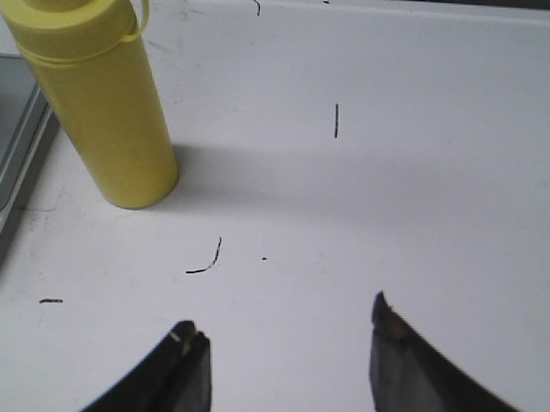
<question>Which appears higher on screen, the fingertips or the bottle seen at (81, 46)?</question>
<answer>The bottle seen at (81, 46) is higher in the photo.</answer>
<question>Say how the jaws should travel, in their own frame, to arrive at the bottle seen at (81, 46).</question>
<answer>4.0 in left, 2.7 in up and 6.0 in forward to get there.</answer>
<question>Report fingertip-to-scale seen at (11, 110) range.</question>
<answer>Distance is 13.3 in.</answer>
